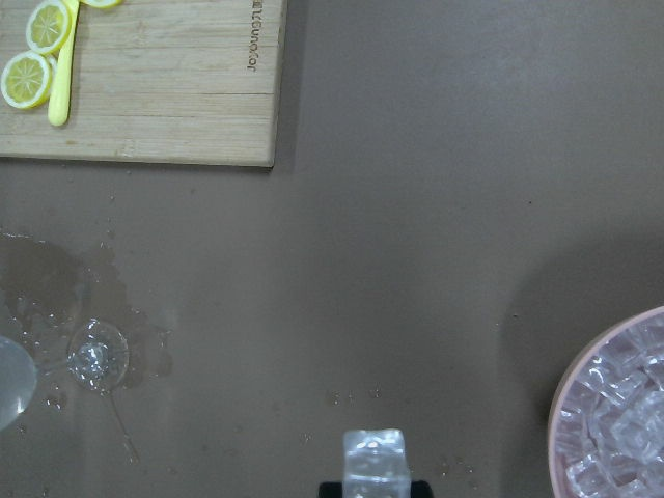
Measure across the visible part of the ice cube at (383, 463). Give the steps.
Actual size ≈ 1.9 cm
Opposite edges: (343, 463), (407, 463)
Apparent size = 407 - 343 = 64 px
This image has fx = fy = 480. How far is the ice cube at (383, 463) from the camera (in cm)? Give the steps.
Depth = focal length × actual size / apparent size = 480 × 1.9 / 64 = 14.2 cm
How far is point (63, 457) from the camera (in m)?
0.479
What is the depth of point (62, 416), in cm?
48.2
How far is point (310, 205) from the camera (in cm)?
44.0
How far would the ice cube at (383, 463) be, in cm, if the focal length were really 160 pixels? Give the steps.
Depth = focal length × actual size / apparent size = 160 × 1.9 / 64 = 4.8 cm
